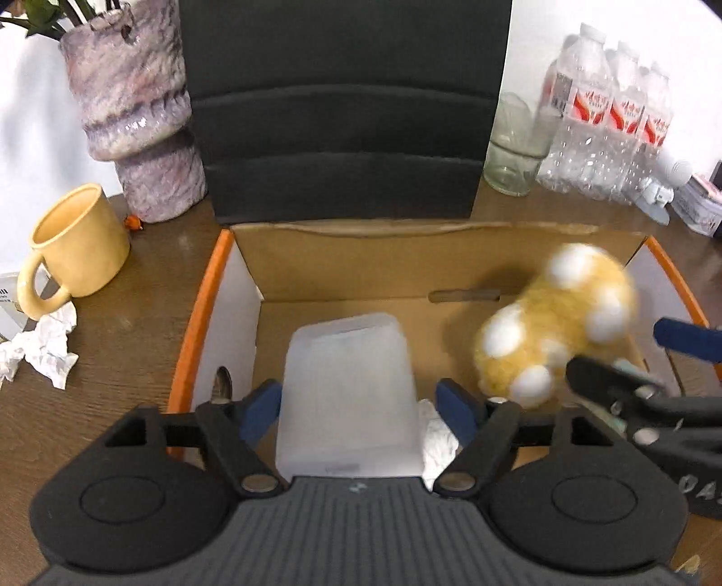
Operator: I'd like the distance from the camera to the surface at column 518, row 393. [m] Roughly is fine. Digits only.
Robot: 0.15
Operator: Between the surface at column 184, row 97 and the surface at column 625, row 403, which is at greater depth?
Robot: surface at column 184, row 97
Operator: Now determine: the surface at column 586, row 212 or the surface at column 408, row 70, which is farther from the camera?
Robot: surface at column 586, row 212
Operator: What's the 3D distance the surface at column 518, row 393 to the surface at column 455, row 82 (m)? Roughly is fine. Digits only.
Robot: 0.23
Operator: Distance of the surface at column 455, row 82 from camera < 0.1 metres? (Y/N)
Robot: N.
